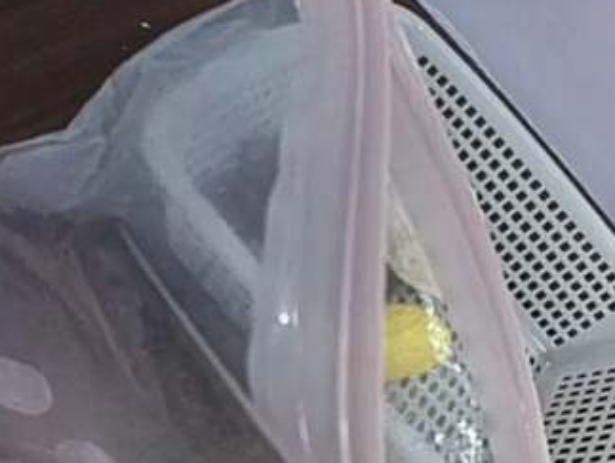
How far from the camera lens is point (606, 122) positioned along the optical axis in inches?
26.07

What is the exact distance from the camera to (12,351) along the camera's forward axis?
0.271m

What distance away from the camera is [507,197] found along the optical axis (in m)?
0.466

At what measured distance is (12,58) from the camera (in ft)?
1.305

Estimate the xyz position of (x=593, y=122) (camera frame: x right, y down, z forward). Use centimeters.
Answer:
(32.3, -12.6, 67.1)

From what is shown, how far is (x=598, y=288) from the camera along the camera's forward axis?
0.457 metres

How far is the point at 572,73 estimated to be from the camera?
65.9 centimetres

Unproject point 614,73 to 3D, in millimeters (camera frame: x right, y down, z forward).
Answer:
(332, -177, 630)

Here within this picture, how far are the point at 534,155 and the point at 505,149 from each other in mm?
22

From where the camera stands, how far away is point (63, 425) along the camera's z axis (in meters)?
0.261

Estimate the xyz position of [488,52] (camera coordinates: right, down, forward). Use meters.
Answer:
(0.207, -0.210, 0.705)

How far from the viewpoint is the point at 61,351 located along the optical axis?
277mm

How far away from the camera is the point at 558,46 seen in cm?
65.3
